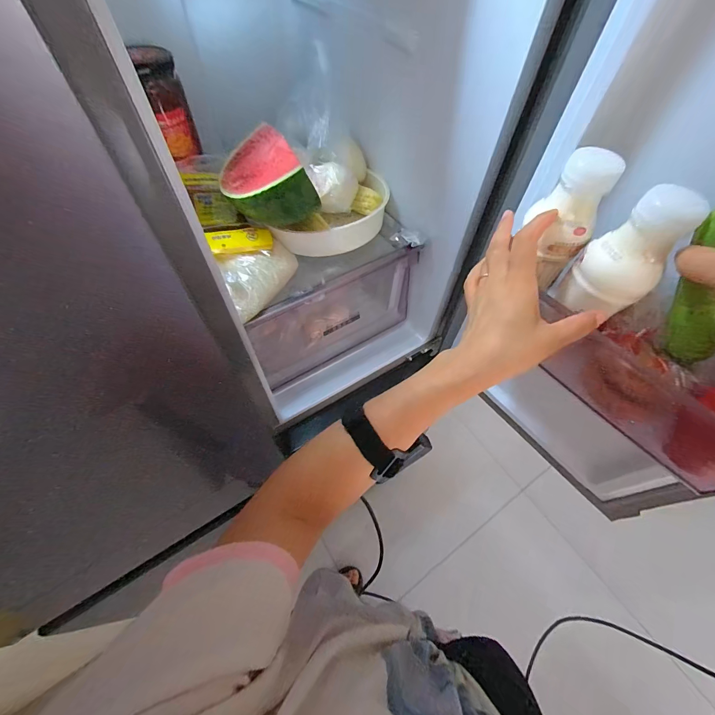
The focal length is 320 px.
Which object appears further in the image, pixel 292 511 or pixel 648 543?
pixel 648 543

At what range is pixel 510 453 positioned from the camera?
4.749 ft

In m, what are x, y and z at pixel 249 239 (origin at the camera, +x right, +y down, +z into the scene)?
(-0.153, -0.167, 0.458)

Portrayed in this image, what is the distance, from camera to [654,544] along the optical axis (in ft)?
3.591

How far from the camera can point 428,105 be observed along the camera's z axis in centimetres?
42.3

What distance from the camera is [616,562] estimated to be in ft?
3.874

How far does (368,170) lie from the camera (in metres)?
0.560

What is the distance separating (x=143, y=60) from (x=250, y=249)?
236 mm

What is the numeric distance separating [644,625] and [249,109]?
185.7 cm

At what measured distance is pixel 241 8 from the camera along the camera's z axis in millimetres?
502

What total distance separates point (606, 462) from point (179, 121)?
2.554 ft

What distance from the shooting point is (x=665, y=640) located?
1.034 metres

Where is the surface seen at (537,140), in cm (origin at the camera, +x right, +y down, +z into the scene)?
(19.1, -23.0, 34.4)

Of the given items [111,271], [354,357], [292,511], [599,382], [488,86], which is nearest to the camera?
[111,271]

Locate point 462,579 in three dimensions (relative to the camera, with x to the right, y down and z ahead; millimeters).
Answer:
(389, 827, 1208)

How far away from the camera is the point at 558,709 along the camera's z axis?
3.738 ft

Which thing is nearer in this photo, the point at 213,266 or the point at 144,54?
the point at 213,266

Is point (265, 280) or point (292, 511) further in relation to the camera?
point (265, 280)

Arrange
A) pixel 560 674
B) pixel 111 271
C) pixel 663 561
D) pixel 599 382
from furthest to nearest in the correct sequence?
pixel 560 674, pixel 663 561, pixel 599 382, pixel 111 271

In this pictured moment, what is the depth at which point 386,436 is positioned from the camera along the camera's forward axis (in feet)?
0.905

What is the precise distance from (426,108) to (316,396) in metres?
0.474

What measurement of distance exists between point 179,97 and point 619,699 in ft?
6.399

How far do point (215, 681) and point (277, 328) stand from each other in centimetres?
46.9
